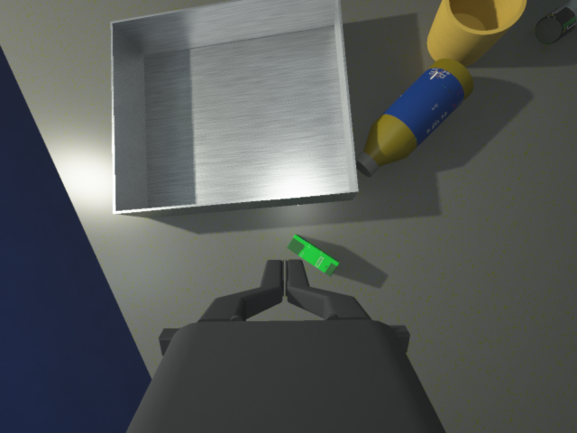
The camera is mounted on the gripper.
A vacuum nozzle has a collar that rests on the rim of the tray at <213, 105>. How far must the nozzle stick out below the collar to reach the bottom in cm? 6.4
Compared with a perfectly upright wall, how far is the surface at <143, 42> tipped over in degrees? 0
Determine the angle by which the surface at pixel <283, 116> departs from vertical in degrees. 90
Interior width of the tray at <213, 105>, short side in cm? 24.2
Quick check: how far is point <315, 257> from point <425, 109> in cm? 20.6
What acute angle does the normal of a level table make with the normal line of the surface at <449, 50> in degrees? 86
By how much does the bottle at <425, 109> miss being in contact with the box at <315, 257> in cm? 10.7
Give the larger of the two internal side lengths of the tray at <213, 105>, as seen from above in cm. 28.3
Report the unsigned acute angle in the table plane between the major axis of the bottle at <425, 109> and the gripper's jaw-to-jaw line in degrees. 44
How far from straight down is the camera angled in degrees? 9
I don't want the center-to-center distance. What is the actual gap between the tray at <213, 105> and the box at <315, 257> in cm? 4.0
